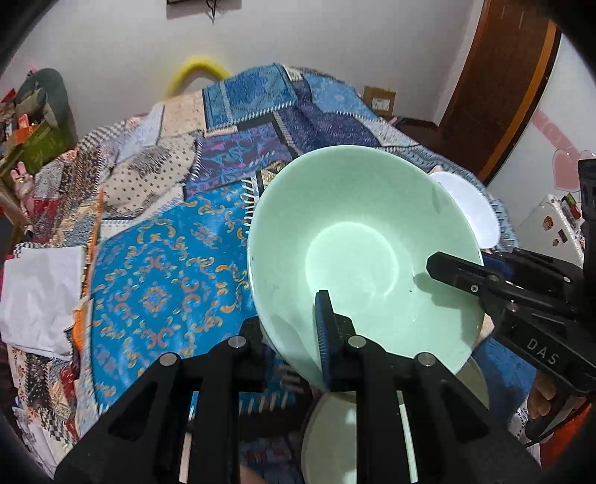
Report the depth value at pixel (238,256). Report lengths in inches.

9.2 inches

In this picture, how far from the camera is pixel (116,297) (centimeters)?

19.0 centimeters

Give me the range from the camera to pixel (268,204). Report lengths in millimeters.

111 millimeters

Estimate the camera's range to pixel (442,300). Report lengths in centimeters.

13.1 centimeters

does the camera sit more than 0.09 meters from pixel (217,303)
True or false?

True

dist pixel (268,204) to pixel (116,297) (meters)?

0.221 meters

